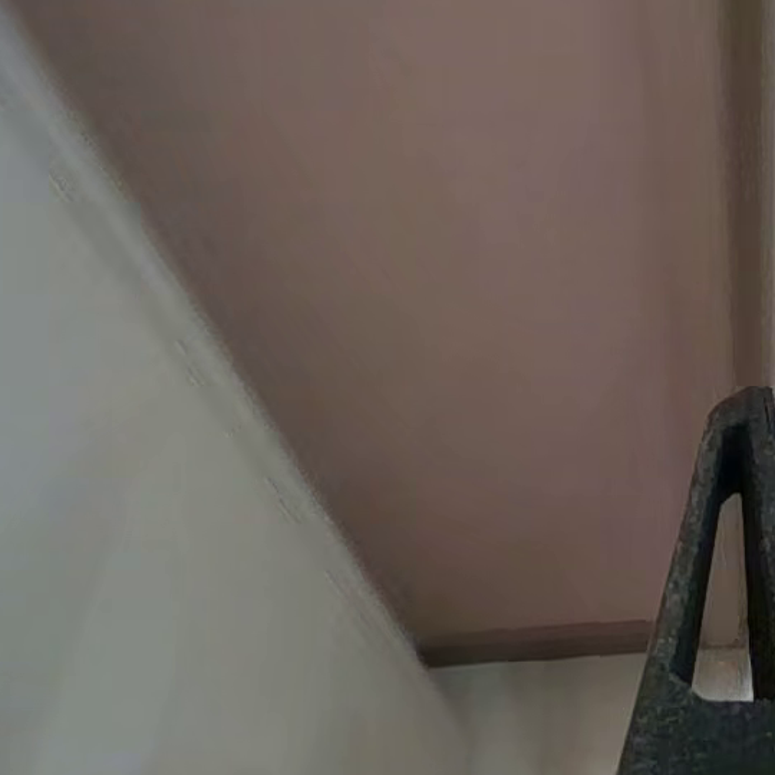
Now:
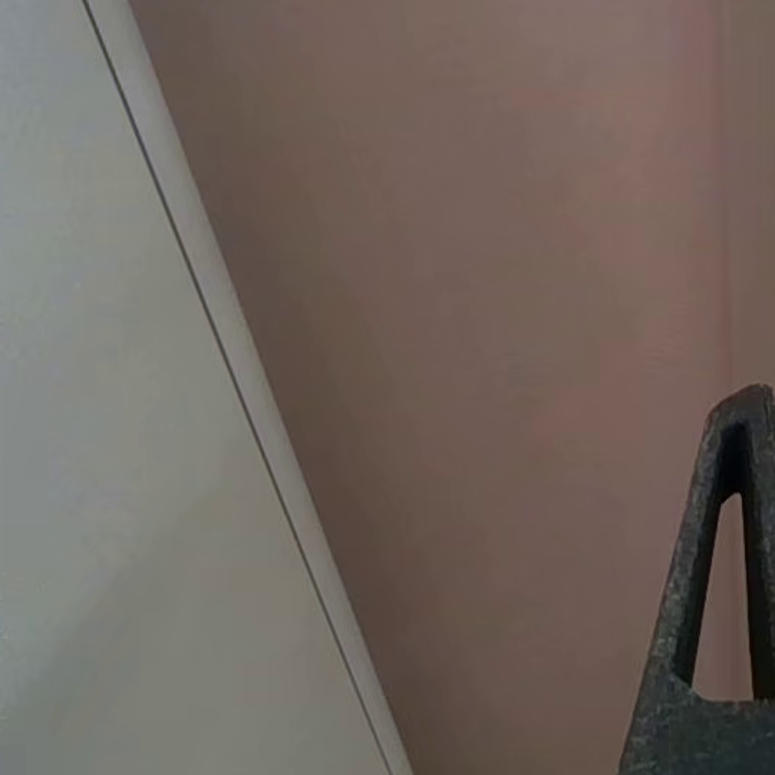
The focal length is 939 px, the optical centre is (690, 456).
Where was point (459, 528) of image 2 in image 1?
[373, 324]
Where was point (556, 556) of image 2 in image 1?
[484, 345]
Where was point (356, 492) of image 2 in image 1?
[250, 294]
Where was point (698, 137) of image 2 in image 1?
out of view
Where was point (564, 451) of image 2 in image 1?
[477, 231]
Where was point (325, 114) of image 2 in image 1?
out of view
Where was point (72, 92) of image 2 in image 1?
out of view
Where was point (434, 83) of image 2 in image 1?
out of view
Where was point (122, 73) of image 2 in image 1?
out of view
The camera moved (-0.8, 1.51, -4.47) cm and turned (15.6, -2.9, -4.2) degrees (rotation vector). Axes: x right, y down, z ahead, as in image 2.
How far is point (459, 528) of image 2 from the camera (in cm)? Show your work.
Same point in image 1: (373, 324)
Lens distortion: small
Without the rotation = (373, 324) rotated by (-15.6, 2.9, 4.2) degrees = (427, 560)
Parallax in x = 427 − 459 = -32 px
Pixels from centre = 427 − 690 = -263 px
Depth = (focal length × move right − pixels from centre × move ahead) ÷ parallax = (939 × (-0.8) − (-263) × (-4.47)) ÷ (-32) = (-751.2 − 1175.61) ÷ (-32) = -1926.81 ÷ (-32) = 60.2 cm
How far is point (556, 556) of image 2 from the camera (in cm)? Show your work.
Same point in image 1: (484, 345)
Lens distortion: small
Without the rotation = (484, 345) rotated by (-15.6, 2.9, 4.2) degrees = (532, 589)
Parallax in y = 589 − 556 = 33 px
Pixels from centre = 589 − 456 = 133 px
Depth = (focal length × move down − pixels from centre × move ahead) ÷ parallax = (939 × 1.51 − 133 × (-4.47)) ÷ 33 = (1417.89 − (-594.51)) ÷ 33 = 2012.4 ÷ 33 = 61.0 cm
